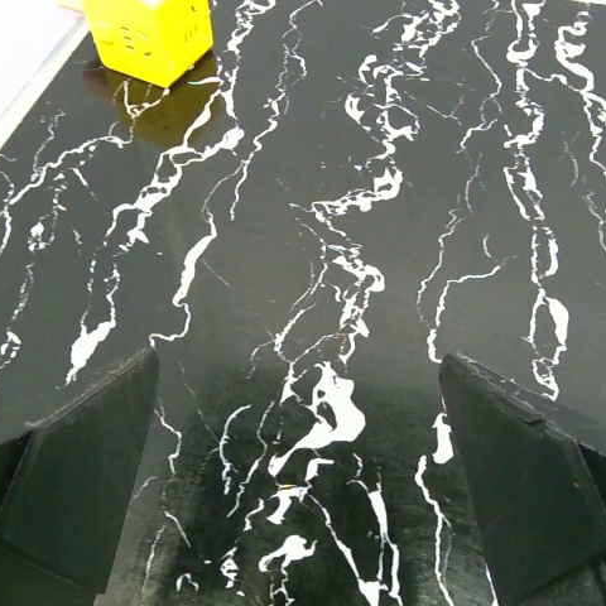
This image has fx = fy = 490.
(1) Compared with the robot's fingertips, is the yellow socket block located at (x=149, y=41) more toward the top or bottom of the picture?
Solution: Top.
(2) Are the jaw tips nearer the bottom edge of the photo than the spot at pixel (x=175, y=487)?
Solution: No.
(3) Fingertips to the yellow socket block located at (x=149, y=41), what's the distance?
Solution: Roughly 28.0 cm.
